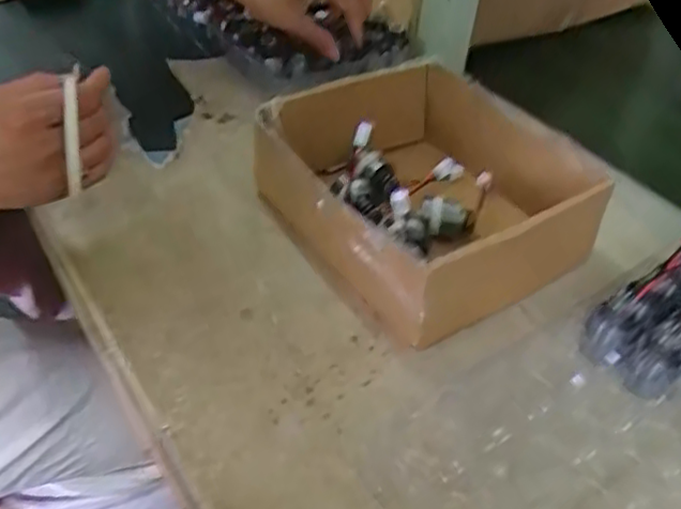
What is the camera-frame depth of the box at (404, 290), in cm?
52.6
